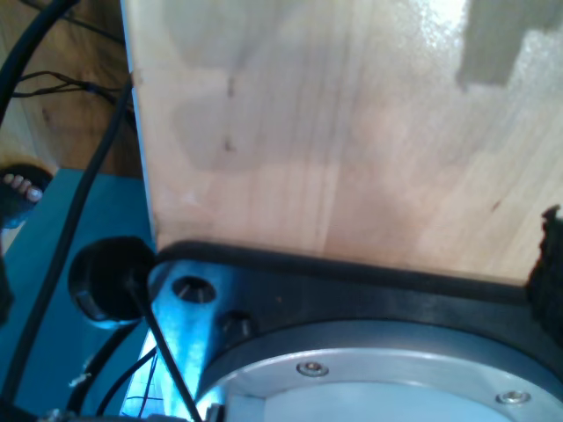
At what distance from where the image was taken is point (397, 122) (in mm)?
102

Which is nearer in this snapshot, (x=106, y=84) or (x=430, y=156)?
(x=430, y=156)

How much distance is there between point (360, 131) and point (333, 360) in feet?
0.209

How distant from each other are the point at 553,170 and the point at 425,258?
0.035m

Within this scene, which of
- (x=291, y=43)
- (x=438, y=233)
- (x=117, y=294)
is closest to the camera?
(x=291, y=43)

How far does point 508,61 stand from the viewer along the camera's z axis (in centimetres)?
9.1

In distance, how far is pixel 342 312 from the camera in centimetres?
13.7

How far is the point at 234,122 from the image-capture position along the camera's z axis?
10.6cm

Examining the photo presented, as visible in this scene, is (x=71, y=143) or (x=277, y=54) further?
(x=71, y=143)

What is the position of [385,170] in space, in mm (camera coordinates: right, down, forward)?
(22, -9, 110)

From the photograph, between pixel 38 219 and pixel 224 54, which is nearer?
pixel 224 54

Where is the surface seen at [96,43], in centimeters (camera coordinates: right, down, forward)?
(-32.5, -30.4, 95.9)

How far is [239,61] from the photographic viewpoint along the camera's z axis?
0.318ft

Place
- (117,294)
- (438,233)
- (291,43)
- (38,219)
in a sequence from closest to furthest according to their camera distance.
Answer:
(291,43)
(438,233)
(117,294)
(38,219)

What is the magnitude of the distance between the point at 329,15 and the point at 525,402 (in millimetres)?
115

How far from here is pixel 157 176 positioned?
11.9 cm

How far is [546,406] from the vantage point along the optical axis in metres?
0.145

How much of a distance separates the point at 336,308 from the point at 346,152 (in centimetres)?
4.6

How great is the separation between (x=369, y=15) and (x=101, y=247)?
9.5cm

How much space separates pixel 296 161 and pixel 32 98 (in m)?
1.099

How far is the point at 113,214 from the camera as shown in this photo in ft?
3.419

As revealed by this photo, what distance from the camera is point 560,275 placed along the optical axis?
4.82 inches

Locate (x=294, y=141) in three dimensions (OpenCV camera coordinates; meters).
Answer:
(0.003, -0.015, 0.108)
